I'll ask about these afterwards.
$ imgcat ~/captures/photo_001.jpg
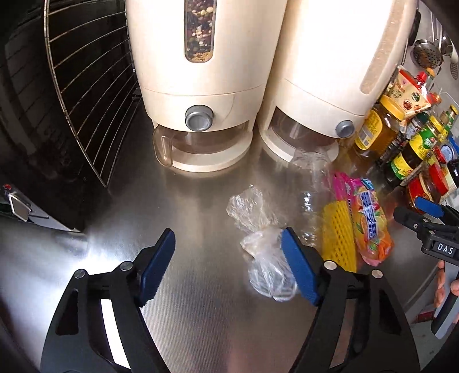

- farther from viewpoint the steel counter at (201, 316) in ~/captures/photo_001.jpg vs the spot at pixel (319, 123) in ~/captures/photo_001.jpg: the spot at pixel (319, 123) in ~/captures/photo_001.jpg
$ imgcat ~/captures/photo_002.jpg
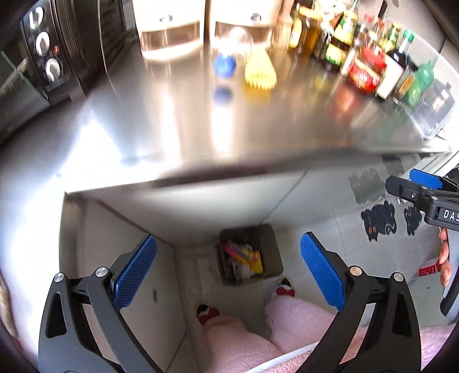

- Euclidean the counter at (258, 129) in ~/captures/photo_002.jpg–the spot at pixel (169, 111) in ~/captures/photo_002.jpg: 0.11 m
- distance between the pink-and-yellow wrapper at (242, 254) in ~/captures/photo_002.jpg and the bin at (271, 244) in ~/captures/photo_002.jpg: 0.13 m
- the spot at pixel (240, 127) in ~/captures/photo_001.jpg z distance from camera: 0.24 m
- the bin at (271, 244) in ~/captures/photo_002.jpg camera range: 0.61 m
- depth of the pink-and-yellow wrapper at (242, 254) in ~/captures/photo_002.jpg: 0.66 m
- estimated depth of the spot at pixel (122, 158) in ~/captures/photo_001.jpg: 0.24 m
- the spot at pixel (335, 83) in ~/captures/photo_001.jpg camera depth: 0.14 m
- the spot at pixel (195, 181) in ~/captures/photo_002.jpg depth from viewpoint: 0.18 m
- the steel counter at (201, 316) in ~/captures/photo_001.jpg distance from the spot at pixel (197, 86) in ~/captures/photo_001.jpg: 0.21 m
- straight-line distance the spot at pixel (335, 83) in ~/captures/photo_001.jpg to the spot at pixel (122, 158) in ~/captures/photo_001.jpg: 0.30 m
